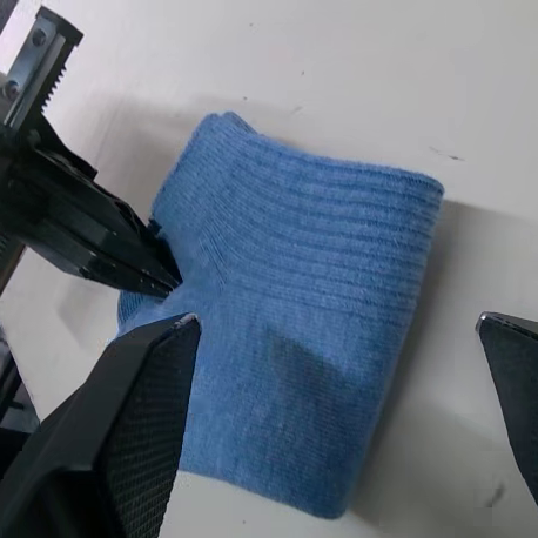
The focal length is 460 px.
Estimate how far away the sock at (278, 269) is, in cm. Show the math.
Physical span ≈ 8.5 cm
Endpoints: (209, 476), (317, 157)
Span in pixels = √((317 − 209)² + (476 − 157)²) = 337 px
Depth = focal length × physical span ÷ span in pixels = 460 × 8.5 ÷ 337 = 11.6 cm
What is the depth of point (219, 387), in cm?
12.2
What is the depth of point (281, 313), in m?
0.119
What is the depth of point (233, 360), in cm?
12.3
